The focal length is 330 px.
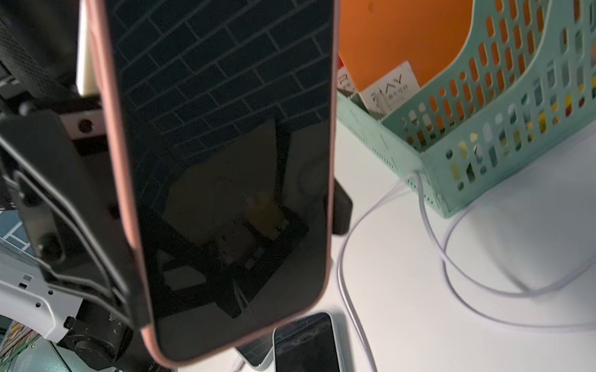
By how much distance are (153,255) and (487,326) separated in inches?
12.08

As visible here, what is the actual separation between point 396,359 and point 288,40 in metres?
0.305

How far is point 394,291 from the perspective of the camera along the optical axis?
1.173ft

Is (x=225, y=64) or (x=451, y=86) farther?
(x=451, y=86)

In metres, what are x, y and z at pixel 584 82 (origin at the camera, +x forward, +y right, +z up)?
(0.351, 0.249, 0.083)

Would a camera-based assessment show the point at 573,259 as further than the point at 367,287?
No

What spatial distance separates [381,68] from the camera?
41.9 centimetres

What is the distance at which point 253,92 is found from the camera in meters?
0.085

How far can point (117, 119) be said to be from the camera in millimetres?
69

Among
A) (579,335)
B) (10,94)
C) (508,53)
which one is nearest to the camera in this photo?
(10,94)

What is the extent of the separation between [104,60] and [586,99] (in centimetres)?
42.3

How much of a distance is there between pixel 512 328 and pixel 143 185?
1.040ft

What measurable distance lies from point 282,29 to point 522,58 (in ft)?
1.384

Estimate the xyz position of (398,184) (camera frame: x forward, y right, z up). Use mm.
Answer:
(442, 120, -1)

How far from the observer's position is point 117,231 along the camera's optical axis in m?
0.078

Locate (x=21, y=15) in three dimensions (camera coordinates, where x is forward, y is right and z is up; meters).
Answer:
(0.154, -0.138, 0.079)

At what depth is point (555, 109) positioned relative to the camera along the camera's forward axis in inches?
14.10

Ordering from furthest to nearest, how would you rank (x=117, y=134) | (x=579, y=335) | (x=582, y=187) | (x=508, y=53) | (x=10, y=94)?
(x=508, y=53) → (x=582, y=187) → (x=579, y=335) → (x=10, y=94) → (x=117, y=134)

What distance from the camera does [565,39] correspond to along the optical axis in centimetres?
32.6

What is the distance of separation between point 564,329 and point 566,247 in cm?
7.0

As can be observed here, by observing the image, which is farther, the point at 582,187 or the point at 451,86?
the point at 451,86

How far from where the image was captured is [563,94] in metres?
0.348

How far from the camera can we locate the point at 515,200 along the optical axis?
36.2 cm
